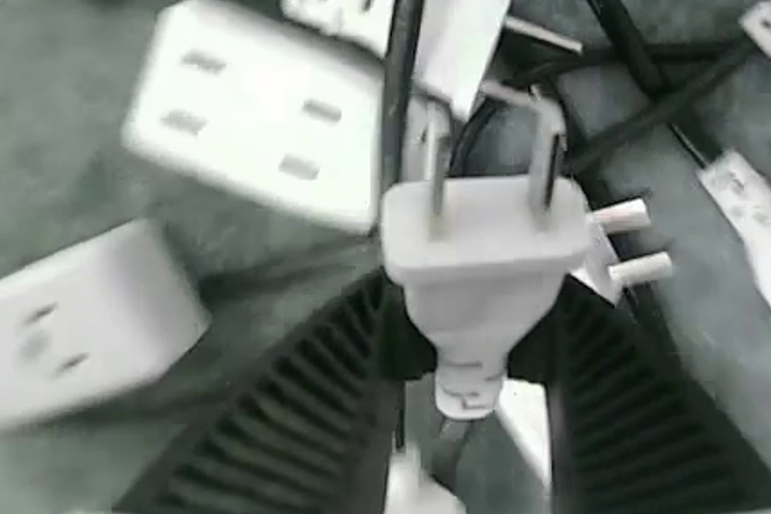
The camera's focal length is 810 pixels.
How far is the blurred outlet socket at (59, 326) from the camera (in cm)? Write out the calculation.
Real size ≈ 3.7 cm
Opposite edges: (33, 263), (92, 404)
Size in pixels = sqrt((92 - 33)^2 + (404 - 263)^2) = 153 px
Distance from the camera = focal length * real size / size in pixels = 810 * 3.7 / 153 = 19.6 cm
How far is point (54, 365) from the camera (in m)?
0.191
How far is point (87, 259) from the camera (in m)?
0.184
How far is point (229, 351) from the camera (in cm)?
20.6
